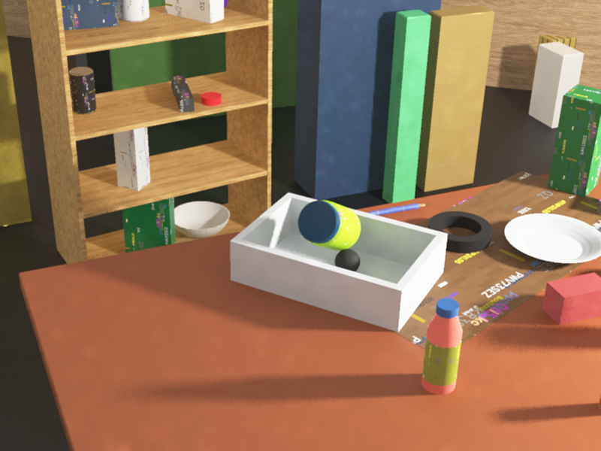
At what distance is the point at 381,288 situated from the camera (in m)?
1.393

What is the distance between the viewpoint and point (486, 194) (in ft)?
6.007

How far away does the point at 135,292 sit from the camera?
1493 mm

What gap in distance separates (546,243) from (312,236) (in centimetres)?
46.2

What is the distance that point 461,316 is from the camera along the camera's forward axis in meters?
1.455

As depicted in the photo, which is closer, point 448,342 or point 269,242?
point 448,342

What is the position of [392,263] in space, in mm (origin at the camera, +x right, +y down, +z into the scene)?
(158, 65, 1585)

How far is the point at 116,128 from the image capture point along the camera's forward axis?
2535 millimetres

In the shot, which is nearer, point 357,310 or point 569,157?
point 357,310

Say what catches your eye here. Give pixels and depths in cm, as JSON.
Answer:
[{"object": "plate", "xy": [554, 238], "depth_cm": 167.2}, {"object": "box", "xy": [578, 143], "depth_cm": 179.0}]

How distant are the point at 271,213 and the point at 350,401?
16.77 inches

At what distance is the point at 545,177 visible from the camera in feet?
6.248

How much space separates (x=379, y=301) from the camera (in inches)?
55.31

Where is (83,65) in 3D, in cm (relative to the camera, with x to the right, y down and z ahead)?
(-95.1, -69.8, 403.2)

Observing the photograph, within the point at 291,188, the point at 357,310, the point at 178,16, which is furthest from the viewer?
the point at 291,188

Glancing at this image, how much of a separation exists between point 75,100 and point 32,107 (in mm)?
1458

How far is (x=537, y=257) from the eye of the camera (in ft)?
5.170

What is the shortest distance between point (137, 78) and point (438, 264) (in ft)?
7.925
